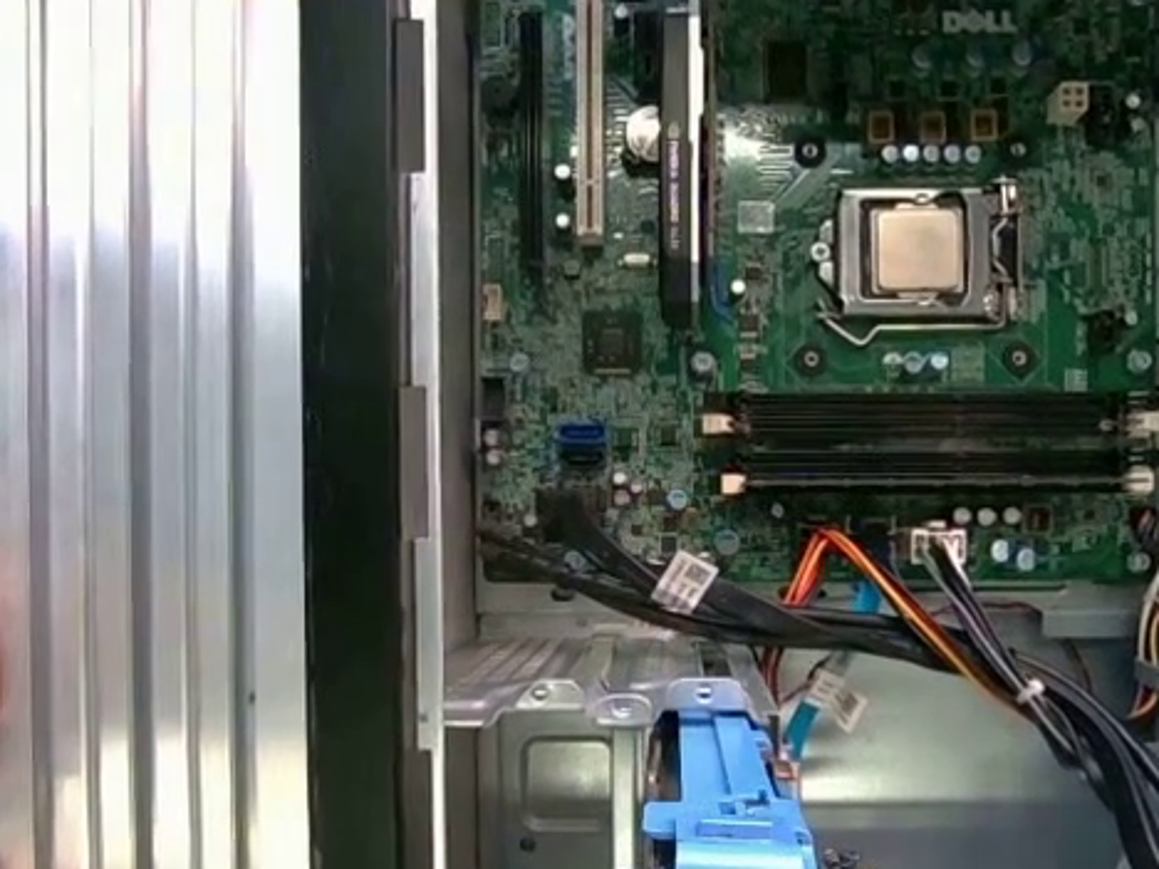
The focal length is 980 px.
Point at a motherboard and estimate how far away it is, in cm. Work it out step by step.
Pixel: (823, 273)
Edges: (479, 257), (1155, 257)
Span in pixels = 1155 − 479 = 676 px
Physical span ≈ 24.3 cm
Distance from the camera = focal length × physical span / span in pixels = 980 × 24.3 / 676 = 35.2 cm
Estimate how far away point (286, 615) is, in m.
0.37
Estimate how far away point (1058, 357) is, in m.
0.35
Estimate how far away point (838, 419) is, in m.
0.35
